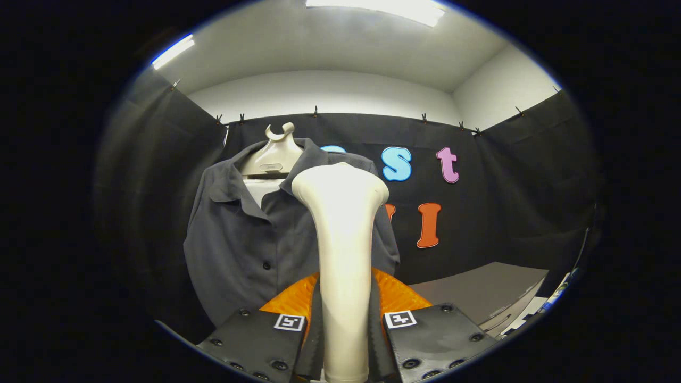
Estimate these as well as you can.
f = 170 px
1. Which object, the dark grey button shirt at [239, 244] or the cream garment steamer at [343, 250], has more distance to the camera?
The dark grey button shirt
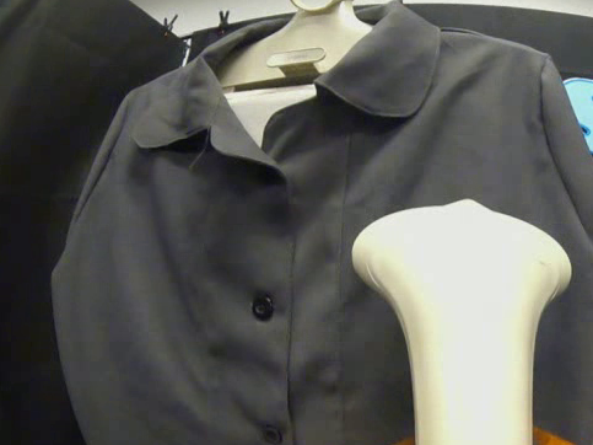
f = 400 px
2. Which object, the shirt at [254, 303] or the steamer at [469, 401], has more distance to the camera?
The shirt
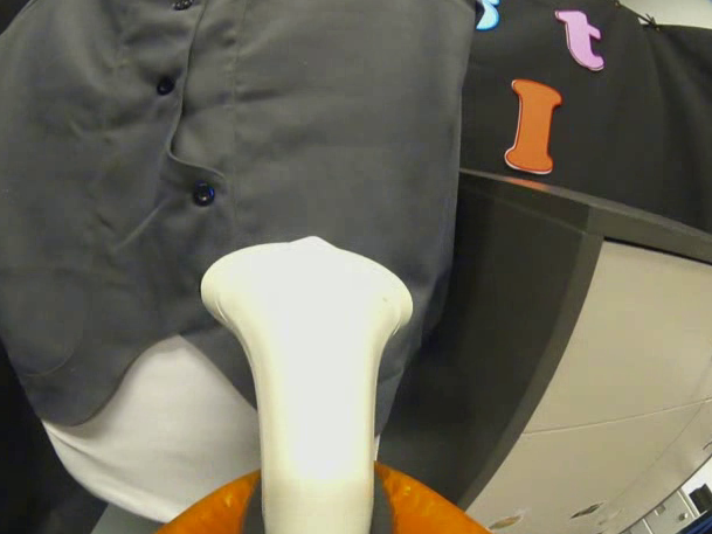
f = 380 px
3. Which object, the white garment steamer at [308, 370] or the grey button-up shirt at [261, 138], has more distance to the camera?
The grey button-up shirt
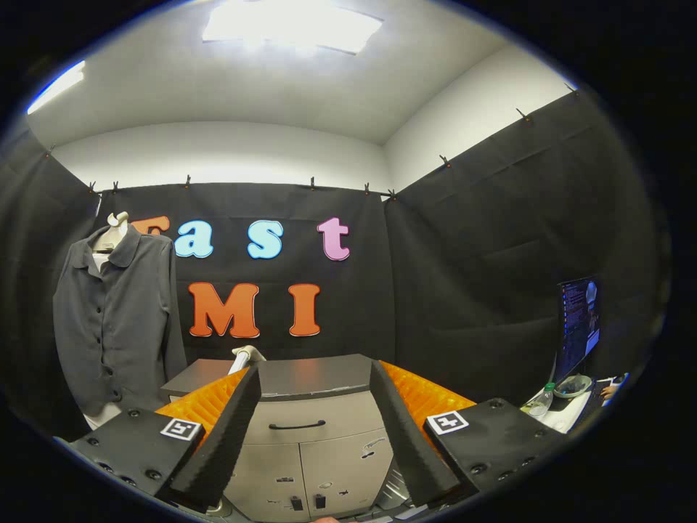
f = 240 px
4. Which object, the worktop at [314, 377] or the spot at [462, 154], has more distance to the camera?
The spot at [462, 154]
